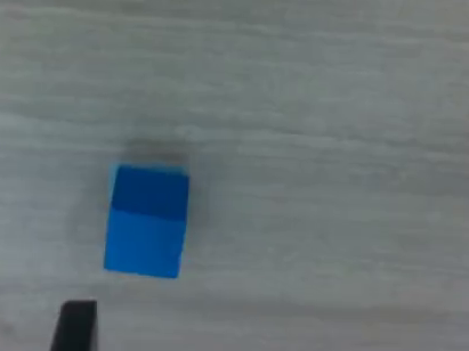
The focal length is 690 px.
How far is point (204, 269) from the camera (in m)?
0.26
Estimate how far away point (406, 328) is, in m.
0.27
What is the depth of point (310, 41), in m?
0.22
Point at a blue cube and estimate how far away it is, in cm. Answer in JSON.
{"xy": [148, 219], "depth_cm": 22.3}
